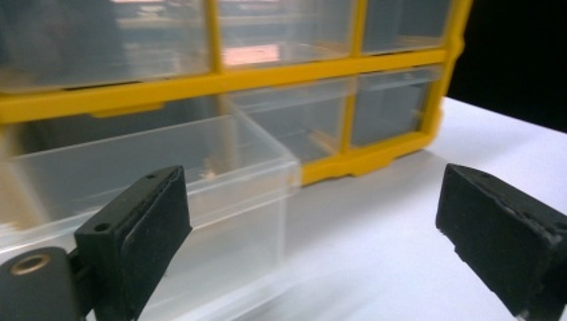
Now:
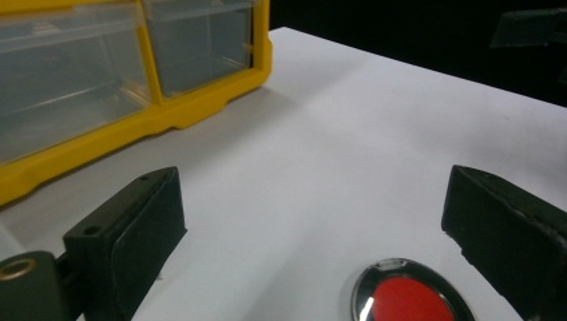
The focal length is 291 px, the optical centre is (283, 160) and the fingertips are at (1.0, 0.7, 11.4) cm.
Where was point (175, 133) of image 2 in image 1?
[349, 179]
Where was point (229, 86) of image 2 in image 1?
[399, 145]
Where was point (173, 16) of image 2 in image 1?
[377, 87]
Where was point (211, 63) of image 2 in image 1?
[385, 125]
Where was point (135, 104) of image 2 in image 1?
[325, 152]
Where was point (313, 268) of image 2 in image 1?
out of view
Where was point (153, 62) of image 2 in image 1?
[350, 120]
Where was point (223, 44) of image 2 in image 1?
[397, 111]
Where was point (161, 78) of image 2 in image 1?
[353, 133]
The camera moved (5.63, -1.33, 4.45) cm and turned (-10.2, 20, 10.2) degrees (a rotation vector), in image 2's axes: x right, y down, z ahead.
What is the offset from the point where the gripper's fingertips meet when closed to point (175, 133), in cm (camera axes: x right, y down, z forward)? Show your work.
In image 1: (349, 179)
Lens distortion: small
With the camera's turn undone = (349, 179) rotated by (10.2, -20, -10.2) degrees = (244, 124)
Disparity in x = 244 − 175 = 69 px
Pixels from centre = 244 − 283 = -39 px
Depth = (focal length × move right − pixels from centre × move ahead) ÷ disparity = (291 × 5.63 − (-39) × 4.45) ÷ 69 = (1638.33 − (-173.55)) ÷ 69 = 1811.88 ÷ 69 = 26.3 cm
Right of the camera = (x − centre x) × depth ÷ focal length = (175 − 283) × 26.3 ÷ 291 = -9.8 cm
Down from the camera = (y − centre y) × depth ÷ focal length = (133 − 160) × 26.3 ÷ 291 = -2.4 cm
Offset = (right, down, depth) − fingertips = (-9.8, -2.4, 26.3) − (1.0, 0.7, 11.4) = (-10.8, -3.1, 14.9) cm
If I closed now, would that point be between the fingertips? no
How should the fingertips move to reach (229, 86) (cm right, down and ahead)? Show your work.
In image 1: (399, 145)
Lens distortion: small
With the camera's turn undone = (399, 145) rotated by (10.2, -20, -10.2) degrees = (285, 84)
Disparity in x = 285 − 229 = 56 px
Pixels from centre = 285 − 283 = 2 px
Depth = (focal length × move right − pixels from centre × move ahead) ÷ disparity = (291 × 5.63 − 2 × 4.45) ÷ 56 = (1638.33 − 8.9) ÷ 56 = 1629.43 ÷ 56 = 29.1 cm
Right of the camera = (x − centre x) × depth ÷ focal length = (229 − 283) × 29.1 ÷ 291 = -5.4 cm
Down from the camera = (y − centre y) × depth ÷ focal length = (86 − 160) × 29.1 ÷ 291 = -7.4 cm
Offset = (right, down, depth) − fingertips = (-5.4, -7.4, 29.1) − (1.0, 0.7, 11.4) = (-6.4, -8.1, 17.7) cm
If I closed now, would that point be between the fingertips? no
